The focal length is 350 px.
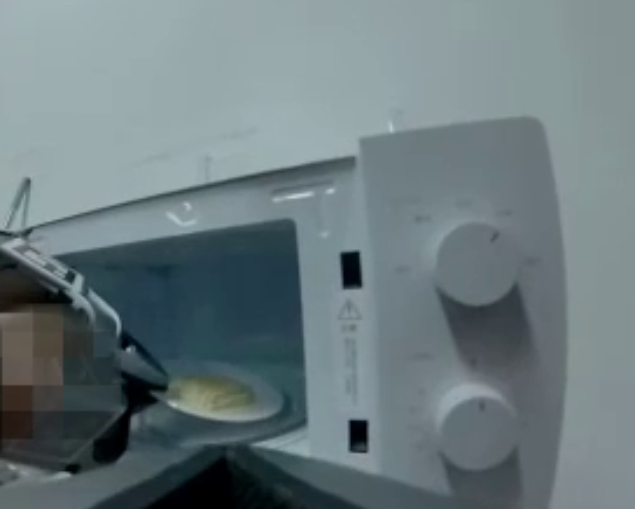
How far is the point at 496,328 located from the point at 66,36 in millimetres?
1150

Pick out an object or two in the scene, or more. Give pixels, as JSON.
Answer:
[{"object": "plate", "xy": [257, 407]}]

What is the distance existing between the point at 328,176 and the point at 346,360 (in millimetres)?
108

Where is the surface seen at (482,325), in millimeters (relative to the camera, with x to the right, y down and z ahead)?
(75, 31, 157)

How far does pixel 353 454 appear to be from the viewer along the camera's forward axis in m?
0.195

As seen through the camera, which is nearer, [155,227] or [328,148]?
[155,227]

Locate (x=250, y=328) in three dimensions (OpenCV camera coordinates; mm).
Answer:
(-91, 104, 483)

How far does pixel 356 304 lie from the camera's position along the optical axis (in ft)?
0.668

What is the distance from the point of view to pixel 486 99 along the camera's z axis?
0.517 metres

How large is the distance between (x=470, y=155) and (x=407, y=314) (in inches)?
3.14

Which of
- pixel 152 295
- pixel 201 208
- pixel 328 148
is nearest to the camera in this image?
pixel 201 208

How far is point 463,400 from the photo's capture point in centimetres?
14.8

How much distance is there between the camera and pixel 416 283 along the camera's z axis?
16.7 cm

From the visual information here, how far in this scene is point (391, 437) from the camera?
0.167 m

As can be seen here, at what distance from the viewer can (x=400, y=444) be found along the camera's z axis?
164 millimetres

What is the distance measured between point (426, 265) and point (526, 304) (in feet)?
0.158

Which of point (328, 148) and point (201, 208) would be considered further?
point (328, 148)

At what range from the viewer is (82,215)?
24.8 cm
